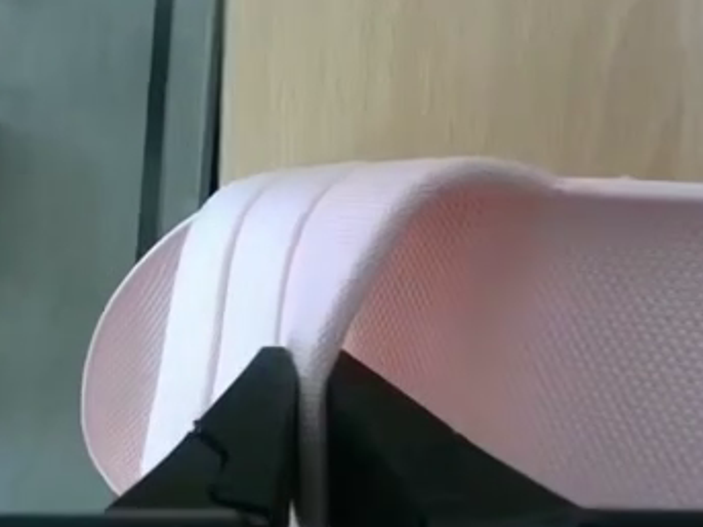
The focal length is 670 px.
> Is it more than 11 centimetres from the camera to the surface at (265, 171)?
Yes
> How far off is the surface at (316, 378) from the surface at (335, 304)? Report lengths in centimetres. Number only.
1.1
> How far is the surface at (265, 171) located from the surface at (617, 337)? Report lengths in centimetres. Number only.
10.9
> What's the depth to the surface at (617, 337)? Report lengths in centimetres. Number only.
12.3
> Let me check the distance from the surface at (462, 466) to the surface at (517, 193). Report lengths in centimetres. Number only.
6.3
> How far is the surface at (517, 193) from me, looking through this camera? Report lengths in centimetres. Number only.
12.1
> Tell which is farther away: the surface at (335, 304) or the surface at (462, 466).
surface at (335, 304)
